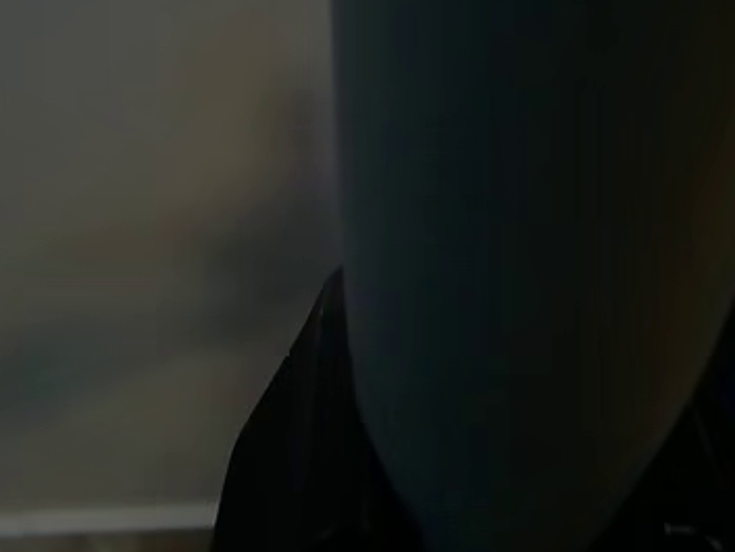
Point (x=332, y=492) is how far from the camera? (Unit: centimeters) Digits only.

6.6

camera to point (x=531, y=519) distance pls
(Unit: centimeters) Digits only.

6.7

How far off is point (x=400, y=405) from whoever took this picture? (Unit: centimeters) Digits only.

6.4

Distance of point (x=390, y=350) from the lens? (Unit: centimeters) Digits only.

6.2

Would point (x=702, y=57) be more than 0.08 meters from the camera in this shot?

No

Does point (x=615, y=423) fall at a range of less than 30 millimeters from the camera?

No

